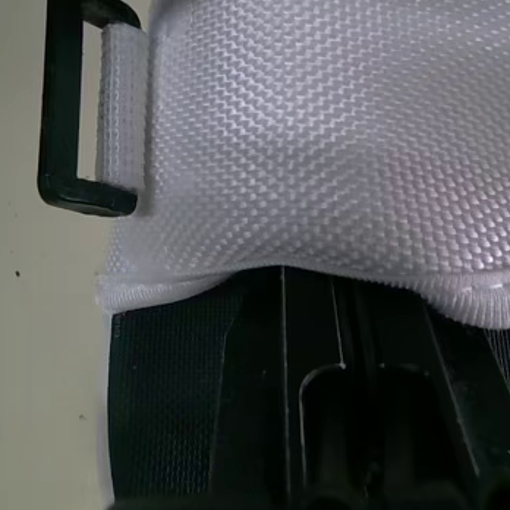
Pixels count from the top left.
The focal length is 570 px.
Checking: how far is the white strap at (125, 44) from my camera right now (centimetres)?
8.5 cm
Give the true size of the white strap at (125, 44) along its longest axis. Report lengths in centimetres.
2.5 cm
